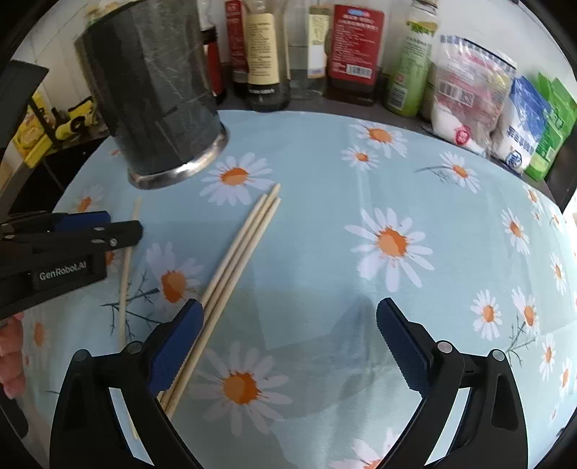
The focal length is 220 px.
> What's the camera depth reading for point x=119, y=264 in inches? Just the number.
5.2
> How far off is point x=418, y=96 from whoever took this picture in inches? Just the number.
8.4
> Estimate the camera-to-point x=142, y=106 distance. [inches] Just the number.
4.4
